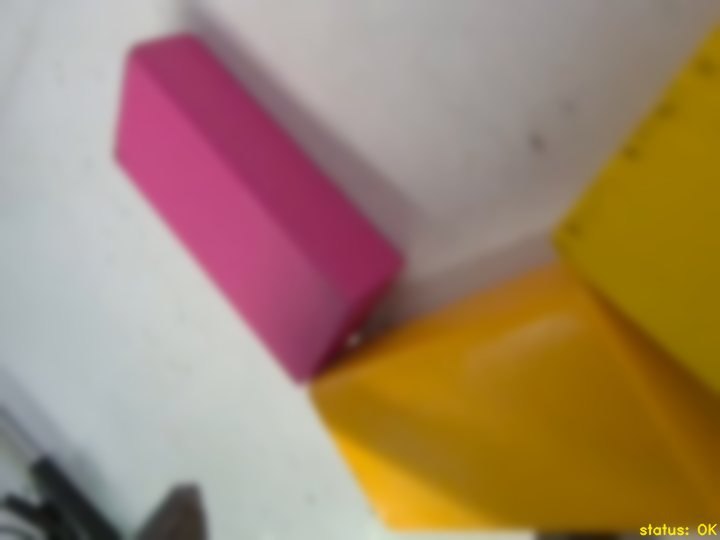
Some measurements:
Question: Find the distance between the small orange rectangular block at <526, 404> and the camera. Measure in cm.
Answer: The small orange rectangular block at <526, 404> sits about 7 cm away.

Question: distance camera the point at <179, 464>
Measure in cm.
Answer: 22 cm, roughly.

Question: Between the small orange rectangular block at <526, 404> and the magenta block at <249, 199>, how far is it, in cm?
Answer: ~5 cm

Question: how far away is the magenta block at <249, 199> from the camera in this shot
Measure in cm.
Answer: The camera is 9 cm from the magenta block at <249, 199>.

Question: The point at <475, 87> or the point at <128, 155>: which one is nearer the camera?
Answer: Going with the point at <475, 87>.

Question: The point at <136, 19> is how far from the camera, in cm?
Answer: Around 12 cm.

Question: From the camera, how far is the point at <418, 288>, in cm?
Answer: The depth is 10 cm.

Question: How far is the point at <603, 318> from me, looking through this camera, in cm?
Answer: 6 cm from the camera.

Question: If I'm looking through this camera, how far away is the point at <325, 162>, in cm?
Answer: Roughly 10 cm from the viewpoint.

